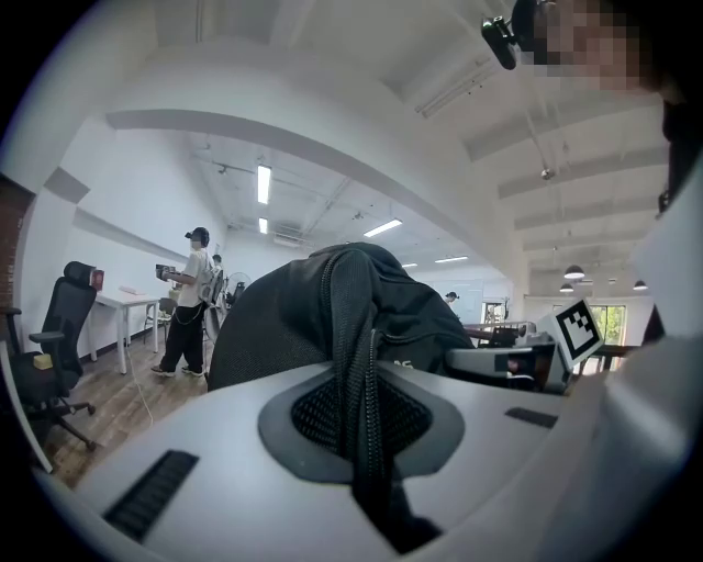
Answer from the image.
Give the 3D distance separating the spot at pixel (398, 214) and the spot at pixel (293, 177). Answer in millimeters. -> 3034 mm
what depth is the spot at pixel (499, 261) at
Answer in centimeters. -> 266.5 cm
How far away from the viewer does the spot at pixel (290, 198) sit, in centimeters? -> 392.9 cm
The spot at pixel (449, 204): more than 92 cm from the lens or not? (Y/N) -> Y
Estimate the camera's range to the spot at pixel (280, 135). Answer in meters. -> 0.849 m
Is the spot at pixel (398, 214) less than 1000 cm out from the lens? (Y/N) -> Y
